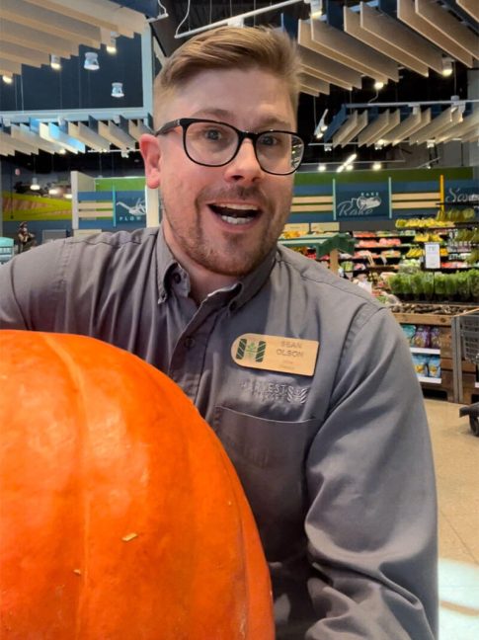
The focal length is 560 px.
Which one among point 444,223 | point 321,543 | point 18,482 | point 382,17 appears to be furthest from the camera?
point 444,223

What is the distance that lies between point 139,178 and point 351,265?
582 cm

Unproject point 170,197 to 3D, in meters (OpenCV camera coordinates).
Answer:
(-0.13, -0.24, 1.08)

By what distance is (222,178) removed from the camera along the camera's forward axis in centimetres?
102

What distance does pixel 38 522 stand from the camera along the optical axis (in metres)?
0.53

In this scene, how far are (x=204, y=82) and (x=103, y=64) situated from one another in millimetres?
13413

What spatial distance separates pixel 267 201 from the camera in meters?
1.04

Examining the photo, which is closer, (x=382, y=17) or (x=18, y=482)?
(x=18, y=482)

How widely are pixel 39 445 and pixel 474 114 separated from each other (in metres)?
12.0

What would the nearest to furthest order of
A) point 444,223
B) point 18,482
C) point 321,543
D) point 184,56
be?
point 18,482 < point 321,543 < point 184,56 < point 444,223

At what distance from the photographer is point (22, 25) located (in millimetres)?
5059

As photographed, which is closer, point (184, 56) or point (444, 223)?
point (184, 56)

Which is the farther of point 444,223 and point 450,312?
point 444,223

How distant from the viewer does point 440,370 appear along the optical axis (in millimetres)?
6070

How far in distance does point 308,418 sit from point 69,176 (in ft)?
70.2

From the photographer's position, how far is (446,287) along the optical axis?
22.2ft

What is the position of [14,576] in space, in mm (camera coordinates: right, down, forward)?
(-202, 230, 503)

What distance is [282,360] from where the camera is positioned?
102cm

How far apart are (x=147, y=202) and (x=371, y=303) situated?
33.0 feet

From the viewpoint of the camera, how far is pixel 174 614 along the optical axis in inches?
21.4

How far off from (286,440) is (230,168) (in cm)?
49

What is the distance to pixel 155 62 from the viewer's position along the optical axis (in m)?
12.6

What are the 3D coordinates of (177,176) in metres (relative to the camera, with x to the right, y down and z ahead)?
(-0.12, -0.27, 1.06)
